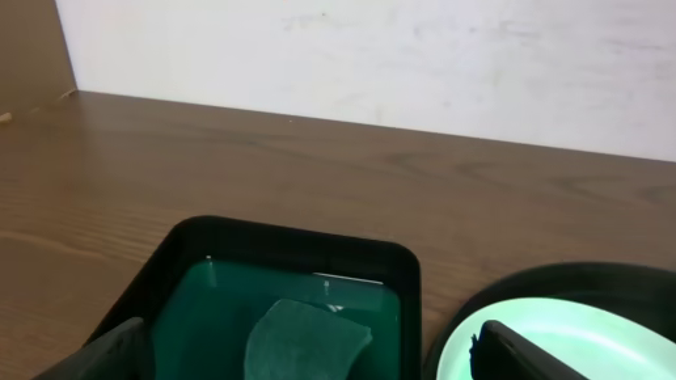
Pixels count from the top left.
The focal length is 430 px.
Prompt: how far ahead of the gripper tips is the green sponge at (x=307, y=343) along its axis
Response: 118 millimetres

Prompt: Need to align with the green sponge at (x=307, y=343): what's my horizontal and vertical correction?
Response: 5 millimetres to the left / 122 millimetres down

